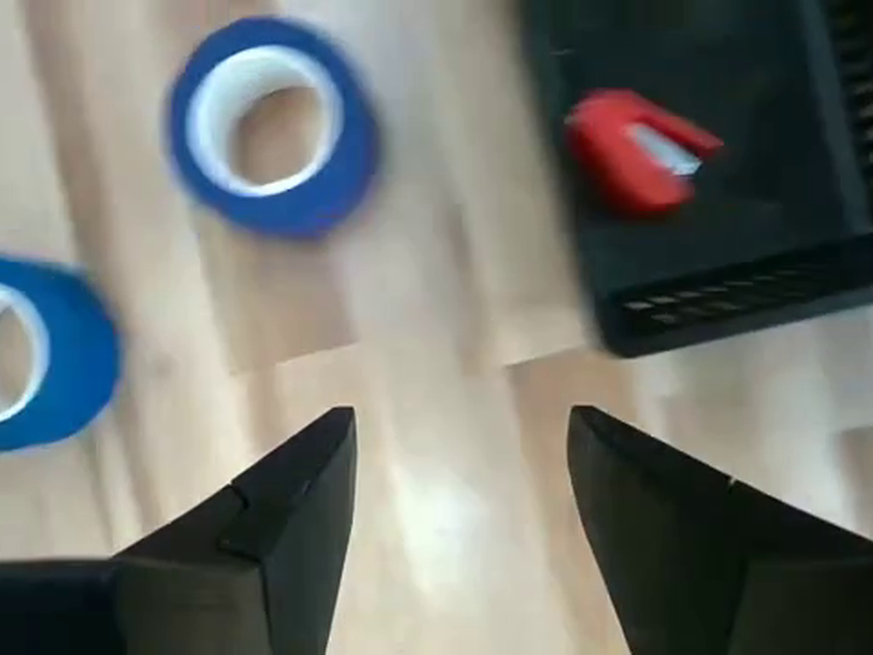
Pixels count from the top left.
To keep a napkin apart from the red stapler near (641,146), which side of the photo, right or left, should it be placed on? left
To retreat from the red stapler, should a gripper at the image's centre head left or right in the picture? left
